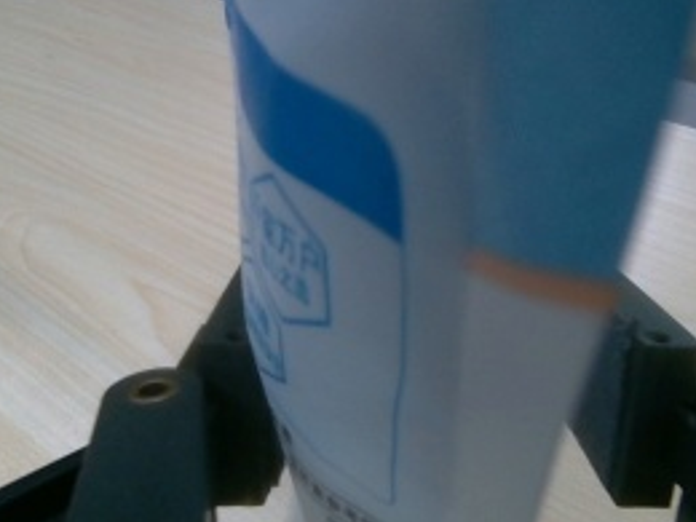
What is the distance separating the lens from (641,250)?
28.4 centimetres

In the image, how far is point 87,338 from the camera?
0.222 metres

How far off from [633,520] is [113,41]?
18.54 inches

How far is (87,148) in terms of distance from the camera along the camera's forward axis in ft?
1.093

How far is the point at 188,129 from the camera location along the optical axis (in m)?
0.356

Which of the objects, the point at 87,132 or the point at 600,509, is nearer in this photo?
the point at 600,509

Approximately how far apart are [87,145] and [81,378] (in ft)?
0.578

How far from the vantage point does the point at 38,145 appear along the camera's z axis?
1.090ft

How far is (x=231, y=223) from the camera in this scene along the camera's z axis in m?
0.284

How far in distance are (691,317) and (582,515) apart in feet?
0.391

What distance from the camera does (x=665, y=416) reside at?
0.235ft

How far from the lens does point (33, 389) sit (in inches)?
7.97

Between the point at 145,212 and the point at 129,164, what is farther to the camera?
the point at 129,164

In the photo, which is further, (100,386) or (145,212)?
(145,212)

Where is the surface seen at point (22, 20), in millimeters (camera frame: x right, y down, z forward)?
(-273, -203, 490)

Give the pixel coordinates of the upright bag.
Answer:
(402, 196)

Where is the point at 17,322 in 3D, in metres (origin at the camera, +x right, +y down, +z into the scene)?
(-0.127, 0.024, 0.227)

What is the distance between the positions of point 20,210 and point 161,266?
8.6 centimetres
